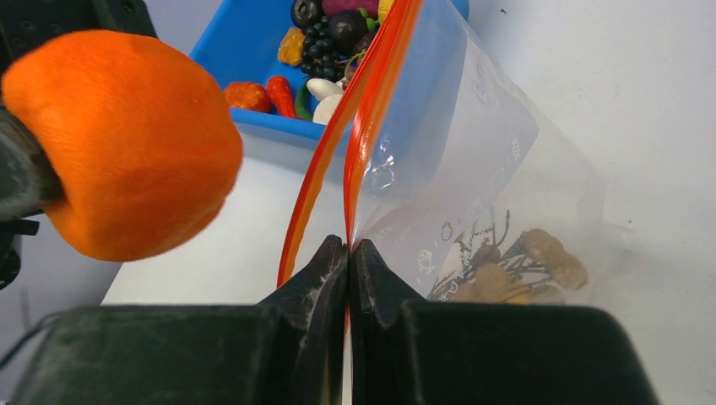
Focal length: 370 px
i need the depth for pixel [143, 79]
(in inches) Answer: 4.0 inches
i need the depth for pixel [153, 324]
(in inches) Answer: 1.3 inches
i need the depth for pixel [561, 217]
(in inches) Answer: 13.4 inches
i need the depth for pixel [671, 20]
(in inches) Answer: 13.9 inches
i need the depth for pixel [127, 293]
(in inches) Answer: 24.4 inches
